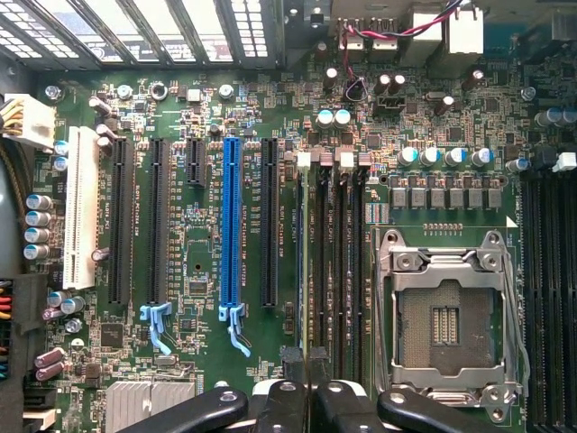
### What is the distance between the camera and the point at [425, 392] in cm? A rough figure will do. Don't use digits.
nineteen centimetres

### the depth at the point at [508, 290] in cm? A rough figure will do. Don't use digits.
nineteen centimetres

### How far is the point at [56, 340] from where the picture was taken in cm? A rough figure will do. Don't use digits.
nineteen centimetres

### How far into the scene is the point at [212, 176], counting from the camera in cm? A rough figure will do. Don't use digits.
twenty centimetres

### How far away does the point at [234, 100] sit from the point where this was shot in cm? A rough figure will do. Don't use digits.
twenty centimetres

### What's the z-distance of the point at [19, 46] from the camera in cm? A rough figure will do. Don't use digits.
eighteen centimetres

### Distance, the point at [425, 392] to the point at [56, 340] in cm? A rough figure will do. Don't use digits.
twenty centimetres

### the point at [69, 227] further than 9 centimetres from cam
yes

